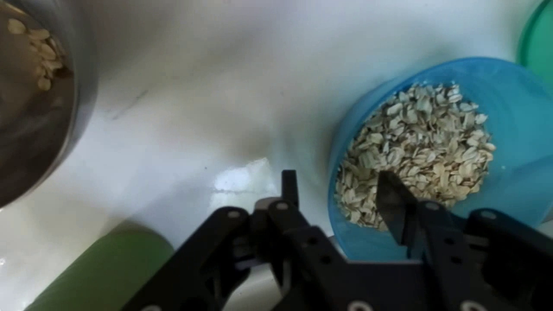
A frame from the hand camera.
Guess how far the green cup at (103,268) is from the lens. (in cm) 15.0 centimeters
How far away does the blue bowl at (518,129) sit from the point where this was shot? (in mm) 171 millimeters
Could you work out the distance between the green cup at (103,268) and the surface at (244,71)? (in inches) 4.7 inches
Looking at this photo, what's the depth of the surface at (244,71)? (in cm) 17.0 centimeters
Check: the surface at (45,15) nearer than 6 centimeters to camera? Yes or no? no
